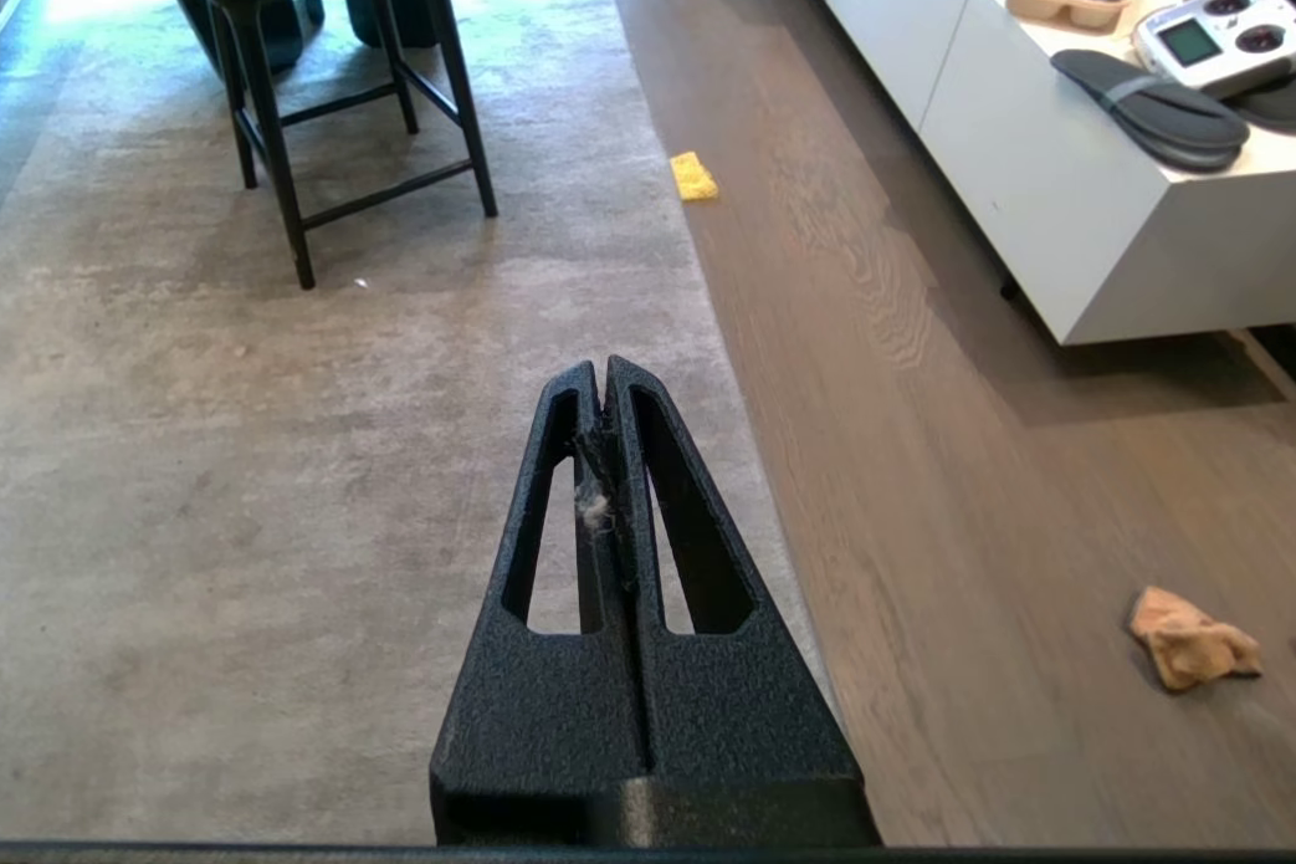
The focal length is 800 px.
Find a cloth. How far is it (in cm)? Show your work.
Position in the image: (1189, 637)
Edges: (1168, 690), (1210, 615)
Span in pixels = √((1210 − 1168)² + (690 − 615)²) = 86 px
Actual span ≈ 10.9 cm
Distance = focal length × actual span ÷ span in pixels = 800 × 10.9 ÷ 86 = 101.4 cm
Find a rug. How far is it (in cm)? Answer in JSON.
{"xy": [170, 465], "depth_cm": 127.2}
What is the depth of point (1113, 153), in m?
1.06
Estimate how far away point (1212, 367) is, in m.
1.32
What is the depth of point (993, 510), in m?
1.17
